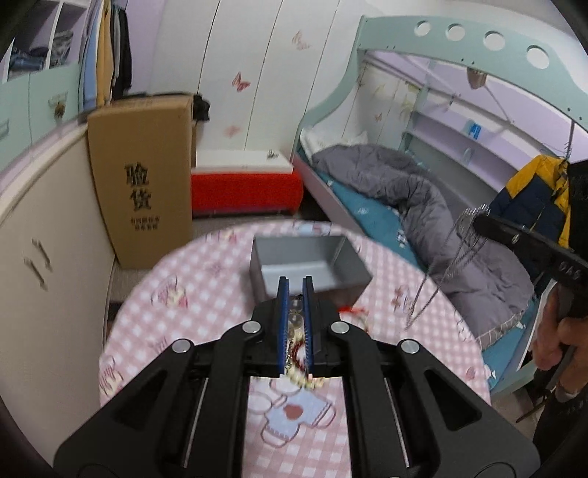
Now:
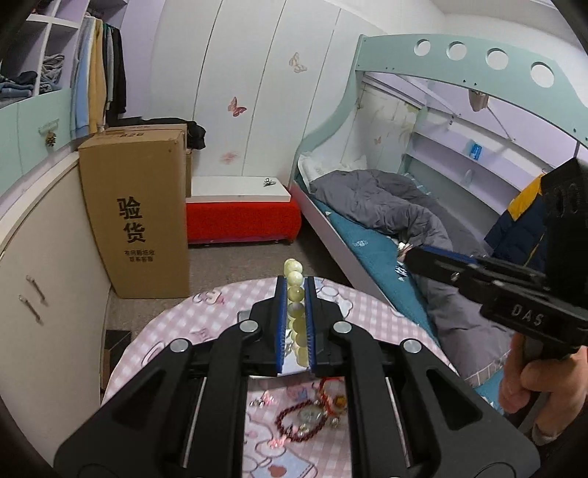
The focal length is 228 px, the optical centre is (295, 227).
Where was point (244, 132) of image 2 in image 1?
[247, 106]
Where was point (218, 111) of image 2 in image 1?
[222, 86]
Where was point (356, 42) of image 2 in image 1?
[358, 23]
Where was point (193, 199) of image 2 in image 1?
[197, 169]
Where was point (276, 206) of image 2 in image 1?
[279, 177]
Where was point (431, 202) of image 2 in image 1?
[430, 177]
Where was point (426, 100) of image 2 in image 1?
[426, 80]
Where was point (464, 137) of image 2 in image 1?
[463, 117]
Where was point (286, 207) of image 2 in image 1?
[289, 179]
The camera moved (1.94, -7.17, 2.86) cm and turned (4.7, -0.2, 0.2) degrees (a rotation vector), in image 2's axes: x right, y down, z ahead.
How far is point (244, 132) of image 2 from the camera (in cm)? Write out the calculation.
Same point in image 1: (247, 106)
Lens distortion: too large to triangulate
Depth by eye ≈ 139.6 cm
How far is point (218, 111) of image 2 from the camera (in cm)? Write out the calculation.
Same point in image 1: (222, 86)
Lens distortion: too large to triangulate
Depth by eye ≈ 124.4 cm
